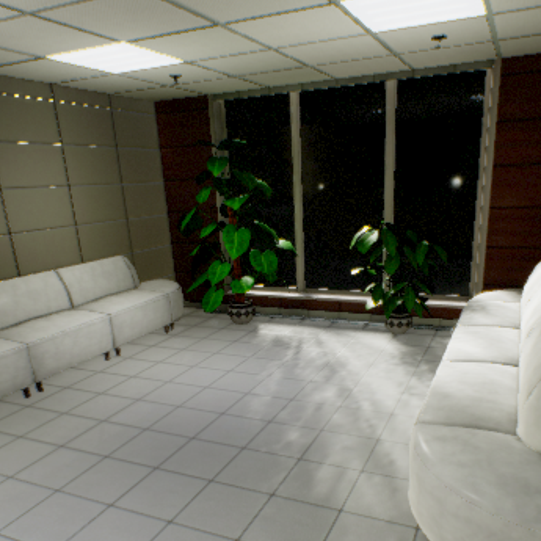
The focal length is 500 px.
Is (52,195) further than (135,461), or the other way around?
(52,195)

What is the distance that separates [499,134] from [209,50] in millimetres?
3579

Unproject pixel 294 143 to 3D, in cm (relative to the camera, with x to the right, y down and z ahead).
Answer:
(36, -177, 771)

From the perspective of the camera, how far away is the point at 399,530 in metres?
2.84

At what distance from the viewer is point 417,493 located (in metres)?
2.61

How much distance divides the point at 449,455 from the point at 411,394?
2.30m

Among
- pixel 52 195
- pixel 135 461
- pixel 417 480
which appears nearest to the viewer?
pixel 417 480

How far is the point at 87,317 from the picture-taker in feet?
20.0

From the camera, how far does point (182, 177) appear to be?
8512 millimetres

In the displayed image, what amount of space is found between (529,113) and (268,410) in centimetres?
469

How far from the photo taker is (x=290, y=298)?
8024 millimetres

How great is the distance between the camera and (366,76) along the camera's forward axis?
23.0 ft

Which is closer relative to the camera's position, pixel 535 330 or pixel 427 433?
pixel 427 433

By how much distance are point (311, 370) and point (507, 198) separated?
335cm

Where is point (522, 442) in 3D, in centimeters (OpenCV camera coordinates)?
(143, 98, 266)

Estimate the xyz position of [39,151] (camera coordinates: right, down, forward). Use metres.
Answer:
(-2.78, -1.37, 6.53)

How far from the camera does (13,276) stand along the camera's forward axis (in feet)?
20.1

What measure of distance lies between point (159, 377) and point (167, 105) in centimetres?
462

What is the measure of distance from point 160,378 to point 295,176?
3.74 metres

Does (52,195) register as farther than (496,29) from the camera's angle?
Yes

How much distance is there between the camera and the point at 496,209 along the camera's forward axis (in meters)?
6.52

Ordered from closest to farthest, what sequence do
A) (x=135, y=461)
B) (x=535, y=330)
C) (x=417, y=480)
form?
1. (x=417, y=480)
2. (x=535, y=330)
3. (x=135, y=461)

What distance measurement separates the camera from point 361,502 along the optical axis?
3146 millimetres
